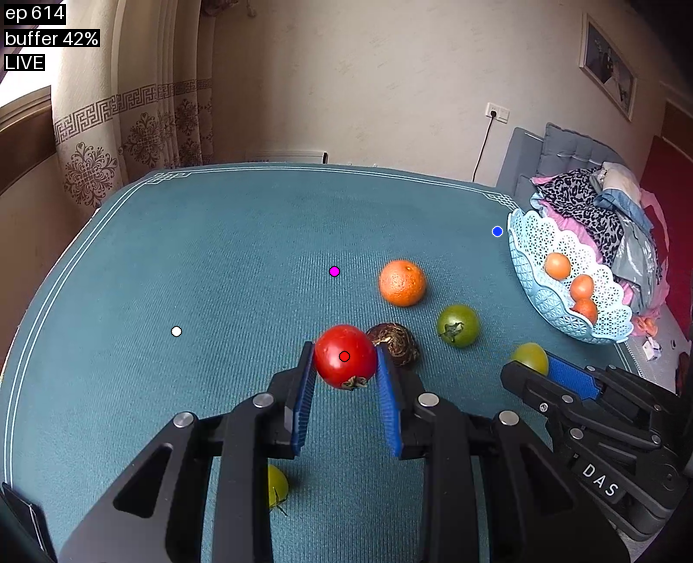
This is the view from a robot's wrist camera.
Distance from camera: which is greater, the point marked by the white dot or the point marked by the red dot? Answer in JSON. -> {"estimate": "point marked by the white dot"}
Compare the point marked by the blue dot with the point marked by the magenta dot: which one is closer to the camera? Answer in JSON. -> {"estimate": "point marked by the magenta dot"}
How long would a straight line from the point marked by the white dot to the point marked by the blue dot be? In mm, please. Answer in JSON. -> {"estimate_mm": 430}
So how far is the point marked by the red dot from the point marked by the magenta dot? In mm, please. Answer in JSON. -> {"estimate_mm": 149}
